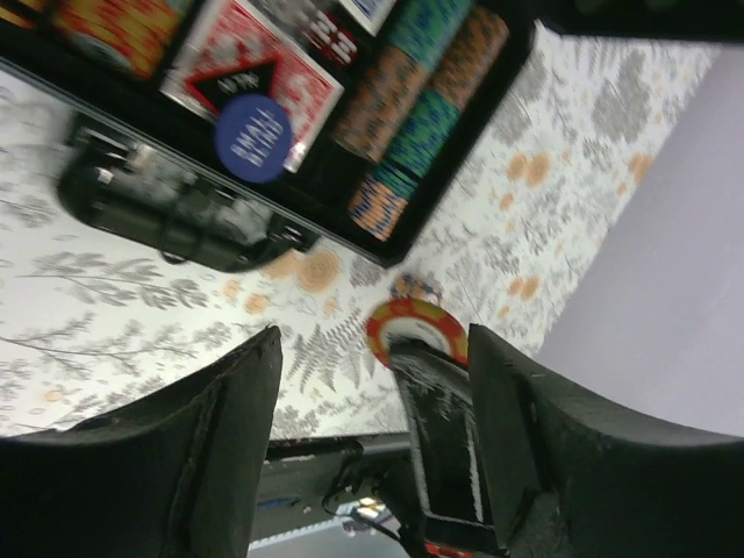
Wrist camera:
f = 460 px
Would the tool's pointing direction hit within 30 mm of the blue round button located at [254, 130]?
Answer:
No
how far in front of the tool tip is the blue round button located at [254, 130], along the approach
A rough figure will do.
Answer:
0.15 m.
